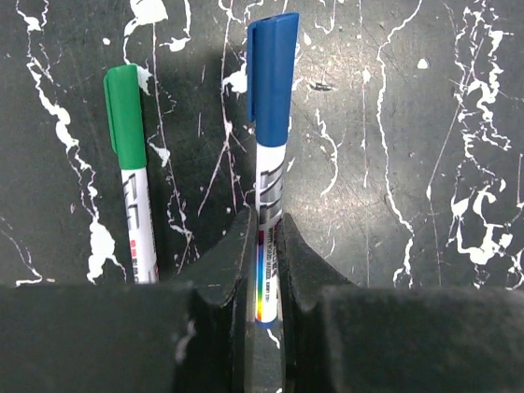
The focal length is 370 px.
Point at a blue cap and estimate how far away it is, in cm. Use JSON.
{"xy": [271, 35], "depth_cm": 9.5}
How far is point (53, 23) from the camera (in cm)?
14.5
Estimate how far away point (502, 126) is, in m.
0.176
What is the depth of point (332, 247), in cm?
18.0
